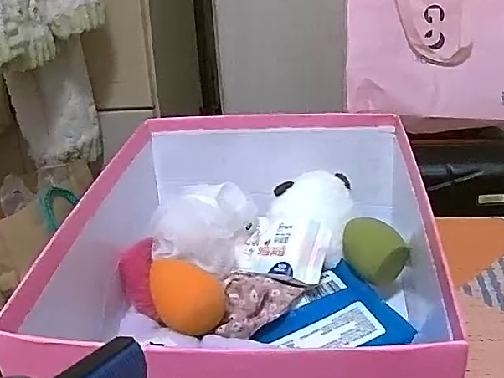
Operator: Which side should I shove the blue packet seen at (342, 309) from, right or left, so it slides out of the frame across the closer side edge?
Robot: left
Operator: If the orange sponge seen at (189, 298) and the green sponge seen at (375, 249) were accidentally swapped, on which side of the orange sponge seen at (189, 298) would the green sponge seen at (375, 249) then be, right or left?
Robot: left
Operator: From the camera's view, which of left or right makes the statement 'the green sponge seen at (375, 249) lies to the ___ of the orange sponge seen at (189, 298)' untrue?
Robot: left
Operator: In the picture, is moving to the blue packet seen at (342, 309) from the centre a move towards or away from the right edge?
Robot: towards
